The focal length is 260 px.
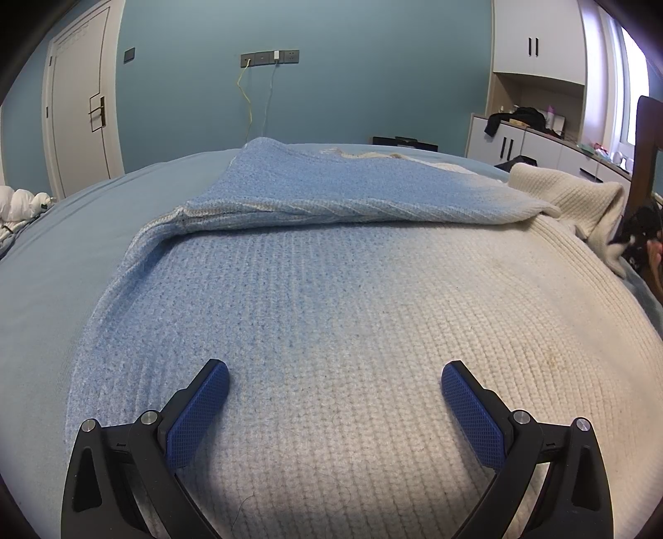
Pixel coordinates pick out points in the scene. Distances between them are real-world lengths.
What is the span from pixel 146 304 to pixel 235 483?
0.440ft

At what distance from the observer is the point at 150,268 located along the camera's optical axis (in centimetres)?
17.6

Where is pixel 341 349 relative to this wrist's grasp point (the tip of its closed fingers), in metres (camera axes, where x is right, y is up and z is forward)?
(0.004, 0.000, 0.004)

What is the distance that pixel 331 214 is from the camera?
0.234m

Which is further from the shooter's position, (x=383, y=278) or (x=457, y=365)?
(x=383, y=278)

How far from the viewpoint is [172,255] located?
0.194 metres

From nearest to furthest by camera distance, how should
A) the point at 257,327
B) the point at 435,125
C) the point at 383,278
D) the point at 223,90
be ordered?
the point at 257,327 → the point at 383,278 → the point at 223,90 → the point at 435,125

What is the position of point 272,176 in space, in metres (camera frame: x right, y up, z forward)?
(-0.079, 0.136, 0.292)

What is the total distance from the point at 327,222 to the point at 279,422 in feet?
0.610

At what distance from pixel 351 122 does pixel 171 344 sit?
1.649 m

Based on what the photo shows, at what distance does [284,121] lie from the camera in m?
1.297

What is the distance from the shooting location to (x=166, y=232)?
0.641ft

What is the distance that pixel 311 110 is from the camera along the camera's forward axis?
1.286 meters

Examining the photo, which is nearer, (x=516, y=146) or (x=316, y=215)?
(x=316, y=215)

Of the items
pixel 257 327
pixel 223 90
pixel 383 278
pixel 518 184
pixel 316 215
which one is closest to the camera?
pixel 257 327

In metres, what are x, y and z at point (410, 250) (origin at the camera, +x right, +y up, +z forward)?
(0.065, 0.029, 0.211)

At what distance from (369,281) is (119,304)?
0.189 meters

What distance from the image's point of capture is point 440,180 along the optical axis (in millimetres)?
319

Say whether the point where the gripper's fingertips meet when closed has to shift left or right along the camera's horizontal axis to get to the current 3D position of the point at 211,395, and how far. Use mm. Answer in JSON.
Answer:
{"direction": "left", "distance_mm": 52}

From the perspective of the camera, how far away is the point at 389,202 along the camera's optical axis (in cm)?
24.1

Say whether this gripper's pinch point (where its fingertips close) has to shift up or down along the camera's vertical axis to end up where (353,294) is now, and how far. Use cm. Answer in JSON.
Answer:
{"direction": "up", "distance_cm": 2.8}

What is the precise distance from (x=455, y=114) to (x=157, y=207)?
6.473 feet

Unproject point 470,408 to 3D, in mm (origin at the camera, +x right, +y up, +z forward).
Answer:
(53, -48, 81)

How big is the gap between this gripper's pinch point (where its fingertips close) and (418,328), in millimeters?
54

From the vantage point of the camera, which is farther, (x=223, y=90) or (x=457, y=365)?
(x=223, y=90)

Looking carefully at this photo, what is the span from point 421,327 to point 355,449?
0.083m

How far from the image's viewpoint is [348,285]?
0.175 metres
